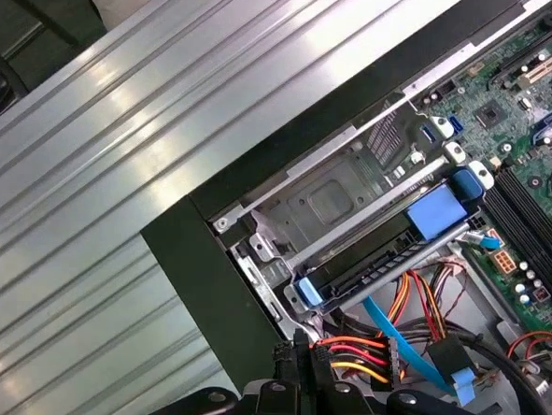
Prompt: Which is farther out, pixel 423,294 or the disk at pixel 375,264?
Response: Pixel 423,294 is farther.

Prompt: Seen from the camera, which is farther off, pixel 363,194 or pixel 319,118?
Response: It would be pixel 363,194.

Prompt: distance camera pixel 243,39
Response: Roughly 400 mm.

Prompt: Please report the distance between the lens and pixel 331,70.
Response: About 386 mm from the camera.

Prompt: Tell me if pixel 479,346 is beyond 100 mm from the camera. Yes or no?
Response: Yes

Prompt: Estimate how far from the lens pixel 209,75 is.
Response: 402 mm or so.

